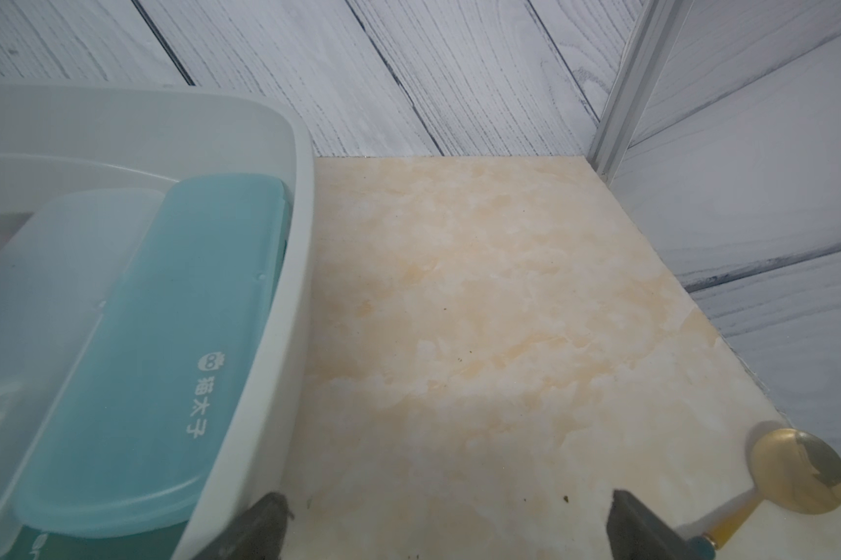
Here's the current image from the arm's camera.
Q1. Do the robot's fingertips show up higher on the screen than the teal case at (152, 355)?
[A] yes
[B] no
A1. B

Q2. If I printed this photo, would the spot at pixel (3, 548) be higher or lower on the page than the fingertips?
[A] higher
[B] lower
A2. B

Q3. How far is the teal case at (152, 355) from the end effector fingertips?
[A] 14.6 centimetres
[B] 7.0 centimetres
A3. A

